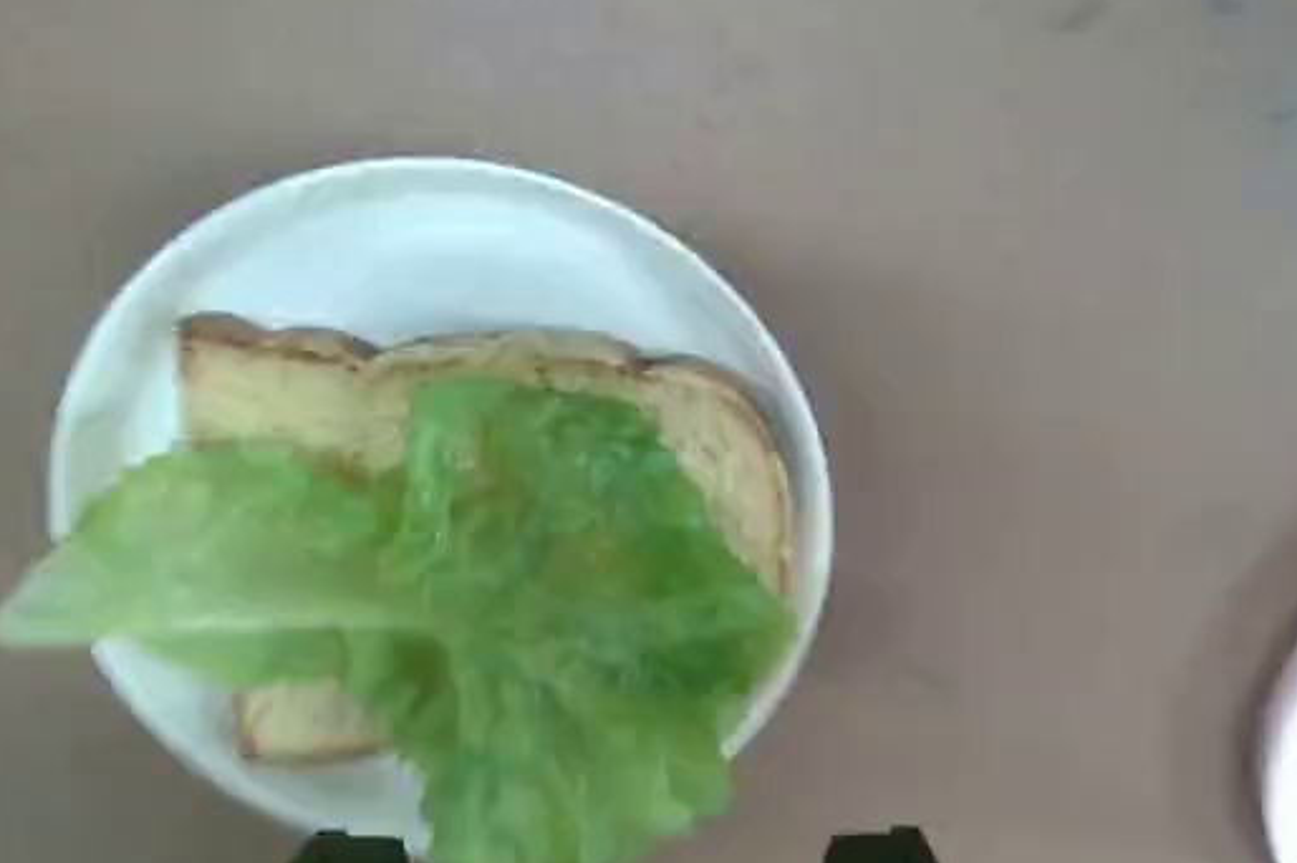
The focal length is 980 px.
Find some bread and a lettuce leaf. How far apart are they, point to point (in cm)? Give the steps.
Bread: pixel (326, 392), depth ≈ 21.7 cm
Lettuce leaf: pixel (528, 596), depth ≈ 22.1 cm
Difference in the image plane ≈ 6.4 cm
Depth difference = 22.1 - 21.7 = 0.4 cm
Distance = √(difference in the image plane² + depth difference²) = √(6.4² + 0.4²) = 6.4 cm
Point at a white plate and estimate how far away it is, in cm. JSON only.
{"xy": [387, 248], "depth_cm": 22.2}
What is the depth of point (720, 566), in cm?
23.3
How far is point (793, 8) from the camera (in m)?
0.21
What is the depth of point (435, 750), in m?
0.23
